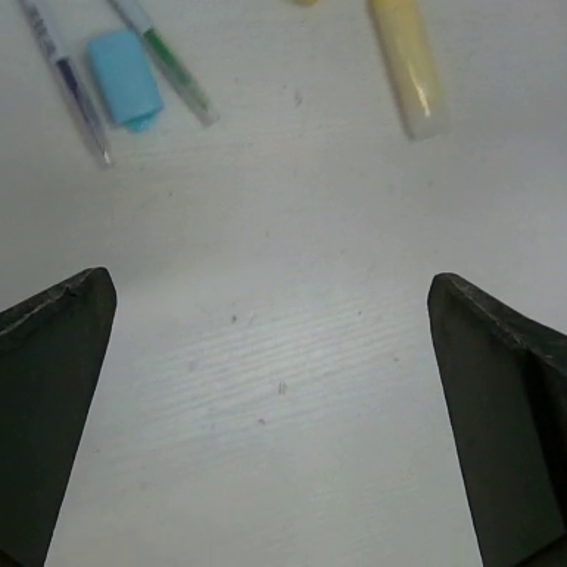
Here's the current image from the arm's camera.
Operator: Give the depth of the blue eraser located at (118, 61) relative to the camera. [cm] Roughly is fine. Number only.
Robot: 26
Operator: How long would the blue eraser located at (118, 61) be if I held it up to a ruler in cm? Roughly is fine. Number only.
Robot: 5
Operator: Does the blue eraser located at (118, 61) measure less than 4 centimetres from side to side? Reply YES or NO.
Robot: YES
